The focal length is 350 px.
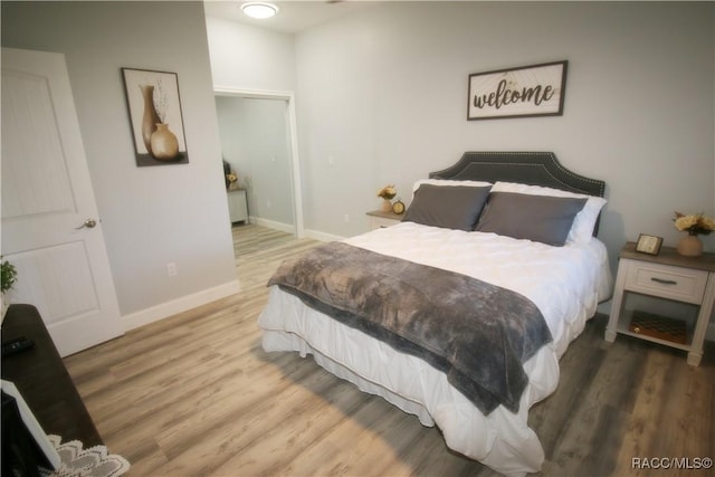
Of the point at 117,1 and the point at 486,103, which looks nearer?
the point at 117,1

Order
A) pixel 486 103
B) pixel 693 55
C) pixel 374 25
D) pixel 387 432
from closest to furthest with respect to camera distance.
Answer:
pixel 387 432 < pixel 693 55 < pixel 486 103 < pixel 374 25

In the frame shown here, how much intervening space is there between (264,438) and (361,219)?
3082mm

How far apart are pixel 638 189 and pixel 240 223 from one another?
18.0 ft

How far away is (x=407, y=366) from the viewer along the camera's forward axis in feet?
5.54

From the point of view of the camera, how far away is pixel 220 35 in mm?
3869

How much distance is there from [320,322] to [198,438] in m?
0.85

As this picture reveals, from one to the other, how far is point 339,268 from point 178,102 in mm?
2043

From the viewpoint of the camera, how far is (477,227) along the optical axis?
282 centimetres

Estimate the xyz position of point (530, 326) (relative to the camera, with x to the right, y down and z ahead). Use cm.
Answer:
(76, 39, 155)

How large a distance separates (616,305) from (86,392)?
11.5 ft

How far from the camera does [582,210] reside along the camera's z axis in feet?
8.25

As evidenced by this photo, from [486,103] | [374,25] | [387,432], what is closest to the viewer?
[387,432]

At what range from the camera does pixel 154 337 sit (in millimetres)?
2762

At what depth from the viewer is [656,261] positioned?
7.23 ft

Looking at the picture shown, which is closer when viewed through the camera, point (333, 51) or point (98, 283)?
point (98, 283)

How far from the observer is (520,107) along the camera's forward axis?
2.98 m

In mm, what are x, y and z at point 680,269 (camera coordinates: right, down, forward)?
(1980, 191, 2152)

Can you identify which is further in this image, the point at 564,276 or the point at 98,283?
the point at 98,283

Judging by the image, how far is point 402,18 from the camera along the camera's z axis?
3.55 m

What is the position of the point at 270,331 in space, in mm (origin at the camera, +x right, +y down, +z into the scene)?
(-606, 649, 2463)

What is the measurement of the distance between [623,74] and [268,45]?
3.68m

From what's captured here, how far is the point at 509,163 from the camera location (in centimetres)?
307
